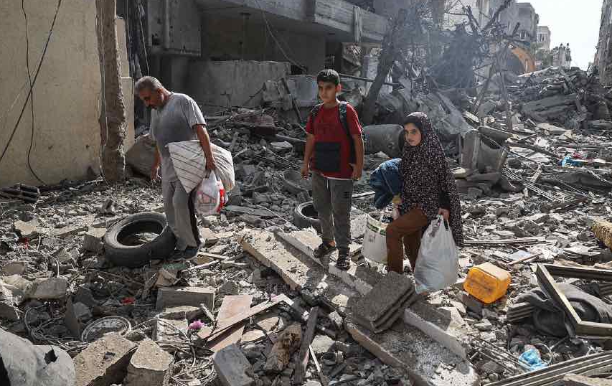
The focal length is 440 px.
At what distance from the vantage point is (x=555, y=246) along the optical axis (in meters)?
5.82

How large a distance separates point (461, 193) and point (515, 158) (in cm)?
360

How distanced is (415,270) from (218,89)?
9927 millimetres

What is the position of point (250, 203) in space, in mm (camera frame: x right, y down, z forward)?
(-898, 148, 7527)

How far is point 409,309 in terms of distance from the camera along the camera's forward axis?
147 inches

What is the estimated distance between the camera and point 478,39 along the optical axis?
58.2ft

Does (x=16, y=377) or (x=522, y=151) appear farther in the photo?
(x=522, y=151)

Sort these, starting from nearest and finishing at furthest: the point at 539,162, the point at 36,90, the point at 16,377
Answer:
1. the point at 16,377
2. the point at 36,90
3. the point at 539,162

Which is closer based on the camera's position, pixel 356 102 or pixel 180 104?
pixel 180 104

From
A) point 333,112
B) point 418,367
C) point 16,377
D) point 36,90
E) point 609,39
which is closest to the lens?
point 16,377

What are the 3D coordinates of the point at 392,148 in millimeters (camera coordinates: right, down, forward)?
(2278, -1187, 11226)

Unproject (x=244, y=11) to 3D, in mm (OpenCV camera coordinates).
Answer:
(-1838, -5546, 13217)

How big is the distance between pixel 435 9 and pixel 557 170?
18.0 m

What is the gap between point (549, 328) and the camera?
145 inches

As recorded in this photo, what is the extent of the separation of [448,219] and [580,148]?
41.7 ft

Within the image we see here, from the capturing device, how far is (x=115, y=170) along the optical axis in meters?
7.44

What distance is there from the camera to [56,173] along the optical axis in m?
7.91

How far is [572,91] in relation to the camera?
2236 cm

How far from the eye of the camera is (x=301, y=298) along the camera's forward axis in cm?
421

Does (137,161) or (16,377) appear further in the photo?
(137,161)

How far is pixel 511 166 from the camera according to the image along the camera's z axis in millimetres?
10785

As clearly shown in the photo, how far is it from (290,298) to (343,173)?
1.27 meters

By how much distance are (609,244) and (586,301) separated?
6.18 feet
